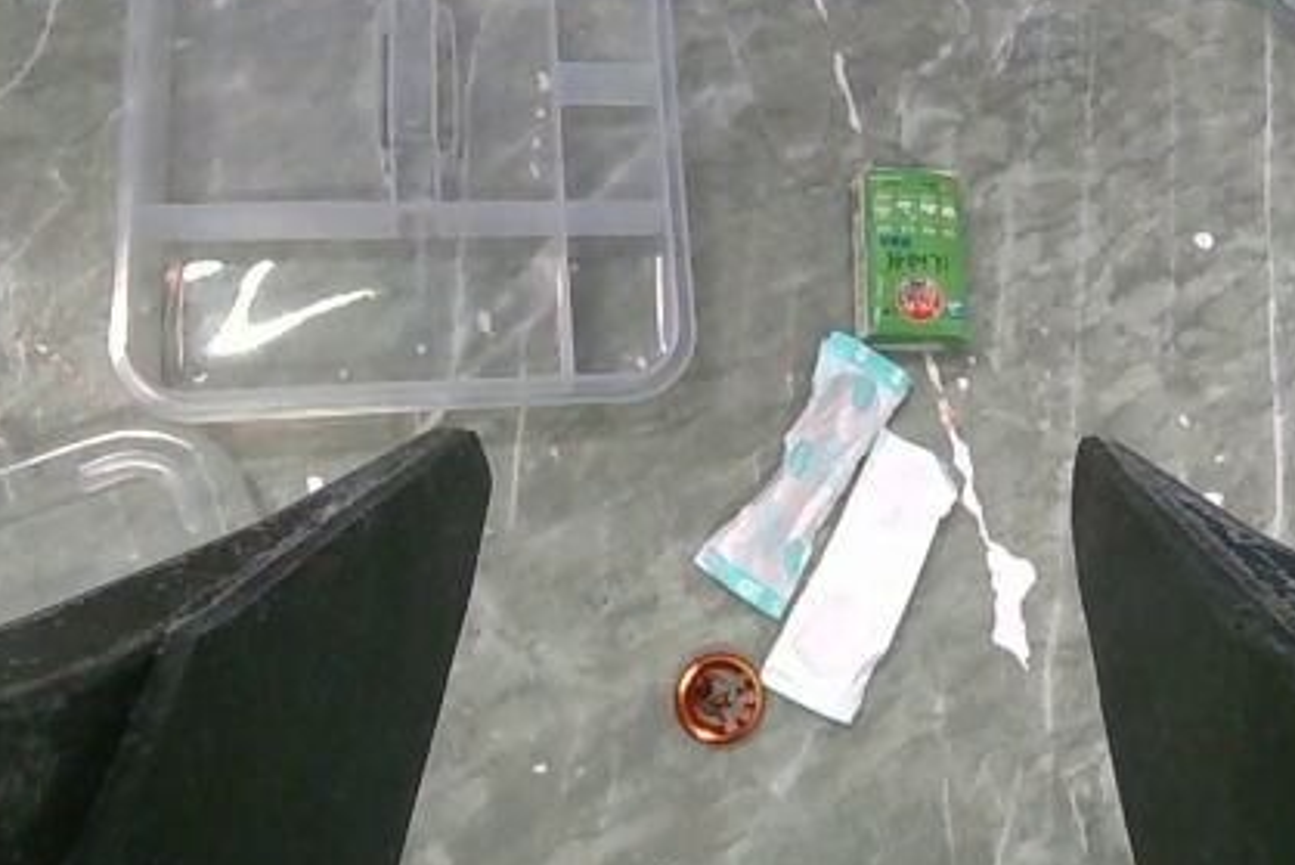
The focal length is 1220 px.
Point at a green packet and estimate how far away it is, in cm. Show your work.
Position in the image: (912, 277)
Edge pixels: (912, 168), (912, 348)
Size in the image = 348 - 168 = 180 px
True size ~ 5.9 cm
Depth = focal length * true size / size in the image = 1220 * 5.9 / 180 = 40.0 cm
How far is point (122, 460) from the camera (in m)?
0.33
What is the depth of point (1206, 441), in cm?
41.9
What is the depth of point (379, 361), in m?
0.36
